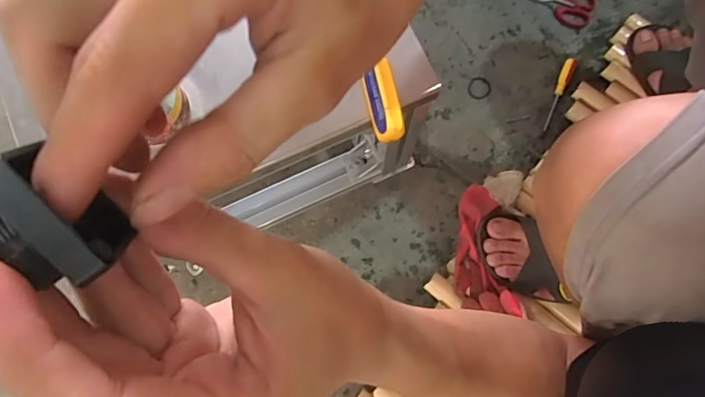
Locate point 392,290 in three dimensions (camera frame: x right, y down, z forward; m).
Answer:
(0.059, 0.135, 0.702)

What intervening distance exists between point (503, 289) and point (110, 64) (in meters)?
0.594

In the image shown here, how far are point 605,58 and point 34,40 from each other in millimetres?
814

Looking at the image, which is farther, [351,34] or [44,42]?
[351,34]

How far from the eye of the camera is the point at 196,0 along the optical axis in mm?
105

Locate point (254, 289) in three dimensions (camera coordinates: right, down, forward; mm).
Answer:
(-32, 29, 156)

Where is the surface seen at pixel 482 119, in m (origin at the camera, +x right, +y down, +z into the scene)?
(0.202, -0.123, 0.748)

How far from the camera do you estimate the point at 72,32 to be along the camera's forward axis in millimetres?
113

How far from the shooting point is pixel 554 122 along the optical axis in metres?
0.746

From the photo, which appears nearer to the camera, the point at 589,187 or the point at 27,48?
the point at 27,48

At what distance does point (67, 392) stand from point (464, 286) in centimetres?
56.9

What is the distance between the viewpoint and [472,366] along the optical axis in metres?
0.267

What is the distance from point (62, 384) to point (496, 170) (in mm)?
683

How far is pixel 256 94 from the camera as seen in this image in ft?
0.437

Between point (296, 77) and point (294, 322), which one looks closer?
point (296, 77)

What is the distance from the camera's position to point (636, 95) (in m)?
0.716

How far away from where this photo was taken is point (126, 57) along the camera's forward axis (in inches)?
4.14

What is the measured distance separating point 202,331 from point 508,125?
669 millimetres

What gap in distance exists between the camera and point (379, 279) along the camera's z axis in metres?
0.701

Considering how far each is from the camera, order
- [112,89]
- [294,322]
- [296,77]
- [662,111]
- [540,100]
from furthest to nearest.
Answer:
[540,100], [662,111], [294,322], [296,77], [112,89]

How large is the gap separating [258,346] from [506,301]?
49.3 cm

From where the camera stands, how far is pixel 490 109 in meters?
0.751

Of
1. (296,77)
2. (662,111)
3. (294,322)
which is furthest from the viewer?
(662,111)
